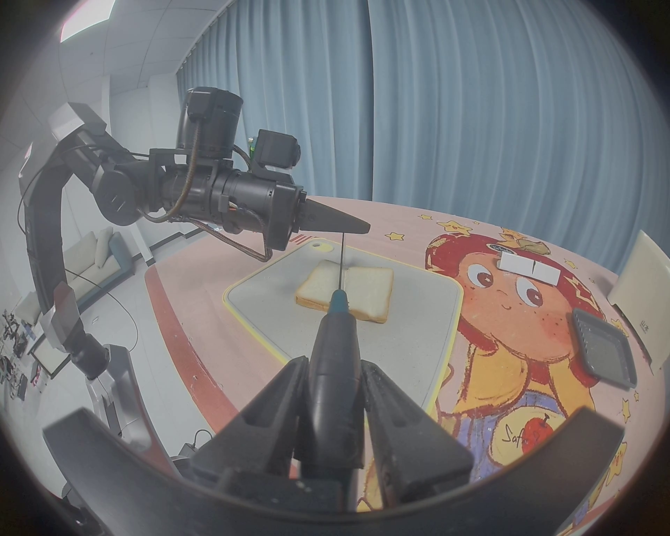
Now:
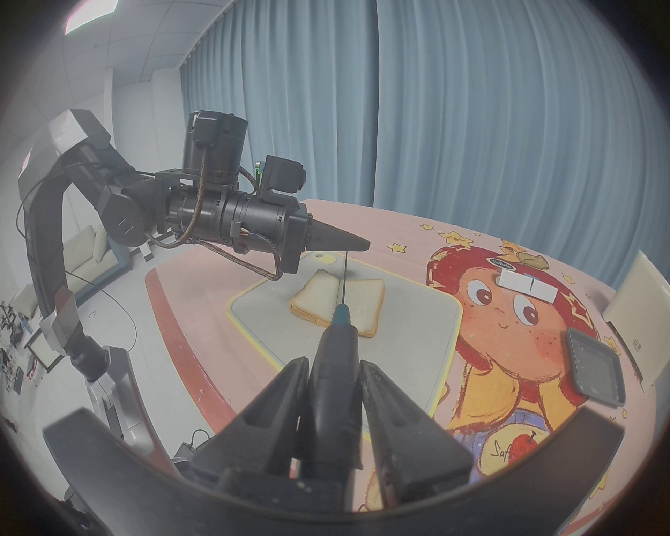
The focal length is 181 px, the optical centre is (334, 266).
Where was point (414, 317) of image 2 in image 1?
[413, 299]
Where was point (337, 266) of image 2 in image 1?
[334, 254]
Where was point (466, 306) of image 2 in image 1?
[467, 288]
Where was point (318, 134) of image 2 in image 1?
[315, 133]
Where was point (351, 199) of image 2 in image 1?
[349, 195]
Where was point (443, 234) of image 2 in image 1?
[441, 223]
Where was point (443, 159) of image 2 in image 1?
[440, 153]
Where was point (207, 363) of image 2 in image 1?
[201, 350]
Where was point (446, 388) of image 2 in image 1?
[450, 369]
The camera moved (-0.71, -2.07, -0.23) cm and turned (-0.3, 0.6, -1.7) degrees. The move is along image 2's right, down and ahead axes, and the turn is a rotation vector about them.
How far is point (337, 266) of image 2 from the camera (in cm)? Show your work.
In image 1: (334, 254)
Lens distortion: small
Without the rotation = (334, 254) rotated by (0.3, -0.6, 1.7) degrees = (332, 253)
Parallax in y = 253 - 266 = -13 px
Pixels from centre = 253 - 266 = -13 px
Depth = (focal length * move down - pixels from centre * move ahead) / parallax = (181 * (-2.07) - (-13) * (-0.23)) / (-13) = (-374.67 - 2.99) / (-13) = -377.66 / (-13) = 29.1 cm
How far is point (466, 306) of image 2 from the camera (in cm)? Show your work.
In image 1: (467, 288)
Lens distortion: too large to triangulate
Depth by eye: about 20.8 cm
